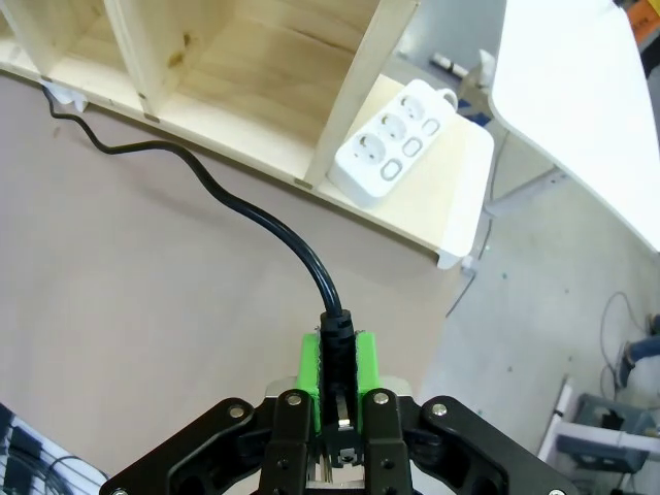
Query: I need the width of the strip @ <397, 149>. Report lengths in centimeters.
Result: About 7.1 centimeters across.
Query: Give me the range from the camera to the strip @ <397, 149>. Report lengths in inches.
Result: The strip @ <397, 149> sits about 15.6 inches away.
